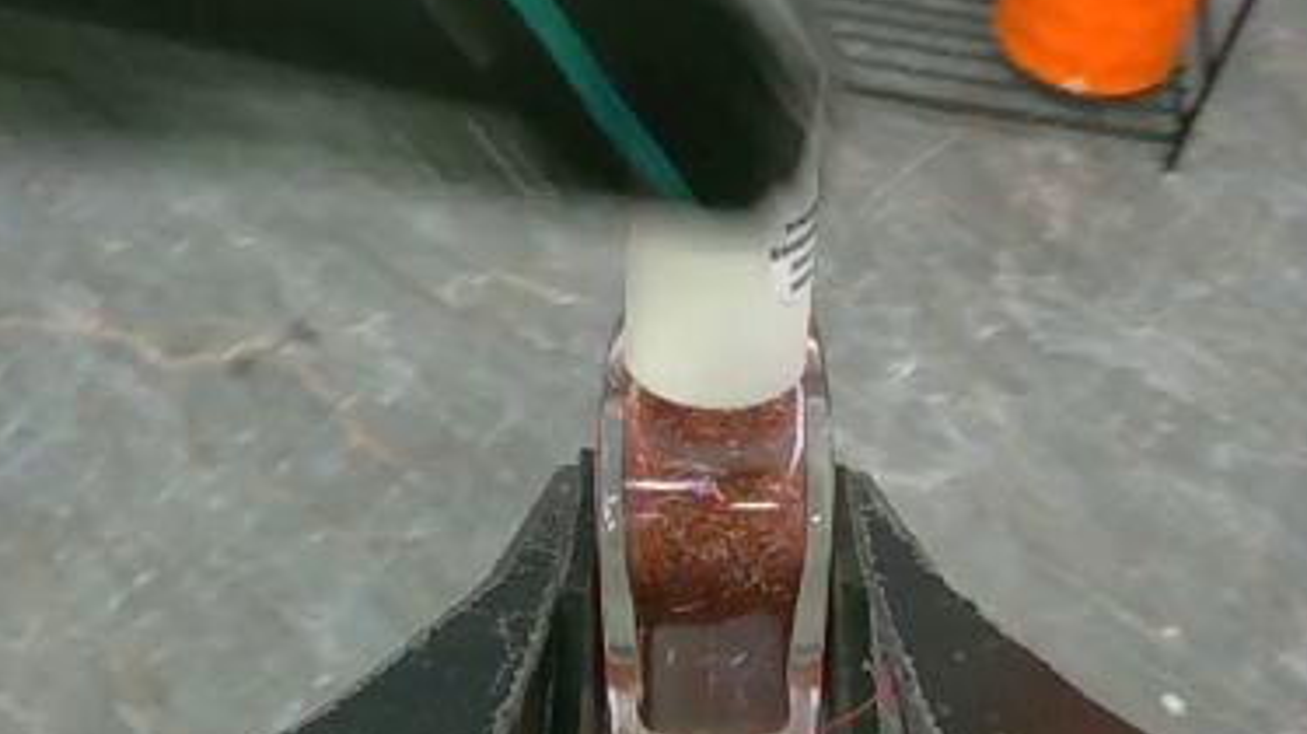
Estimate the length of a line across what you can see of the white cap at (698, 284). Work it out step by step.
Physical size ≈ 1.5 cm
Edge pixels: (625, 281), (810, 291)
Size in pixels = √((810 - 625)² + (291 - 281)²) = 185 px
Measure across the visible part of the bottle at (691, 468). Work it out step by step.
Physical size ≈ 2.0 cm
Edge pixels: (599, 468), (833, 468)
Size in pixels = 833 - 599 = 234 px
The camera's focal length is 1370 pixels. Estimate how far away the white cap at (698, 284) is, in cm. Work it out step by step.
Distance from the camera = focal length · physical size / size in pixels = 1370 · 1.5 / 185 = 11.1 cm
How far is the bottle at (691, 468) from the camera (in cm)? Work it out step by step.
Distance from the camera = focal length · physical size / size in pixels = 1370 · 2.0 / 234 = 11.7 cm
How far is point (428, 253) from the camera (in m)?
0.568
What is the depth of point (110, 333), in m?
0.535
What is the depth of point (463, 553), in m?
0.494
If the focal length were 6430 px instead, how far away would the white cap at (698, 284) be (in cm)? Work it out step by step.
Distance from the camera = focal length · physical size / size in pixels = 6430 · 1.5 / 185 = 52.1 cm
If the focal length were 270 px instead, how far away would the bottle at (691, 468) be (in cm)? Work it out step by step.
Distance from the camera = focal length · physical size / size in pixels = 270 · 2.0 / 234 = 2.3 cm
